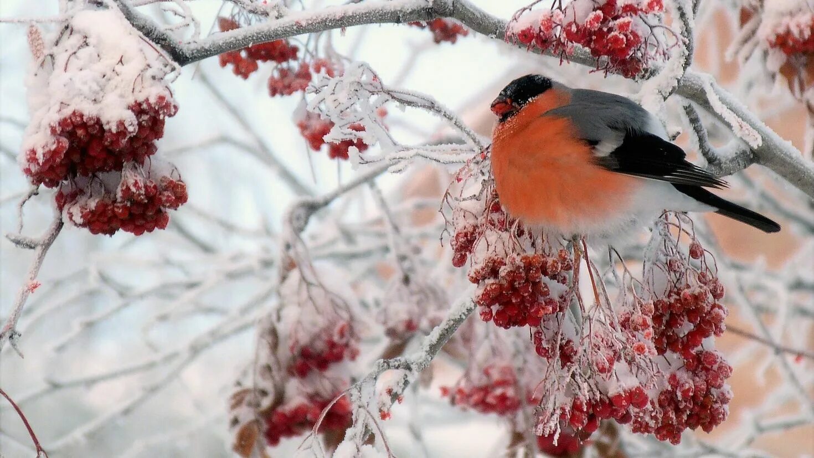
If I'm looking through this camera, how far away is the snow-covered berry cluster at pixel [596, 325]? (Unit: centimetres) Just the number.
50.6
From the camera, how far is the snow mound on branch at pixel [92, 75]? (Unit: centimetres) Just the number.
49.4
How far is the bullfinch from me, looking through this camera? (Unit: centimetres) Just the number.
54.6
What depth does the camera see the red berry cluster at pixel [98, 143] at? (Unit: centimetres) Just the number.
49.7
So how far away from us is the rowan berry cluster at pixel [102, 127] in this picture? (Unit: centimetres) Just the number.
49.4
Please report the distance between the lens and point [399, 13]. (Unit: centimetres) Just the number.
52.7
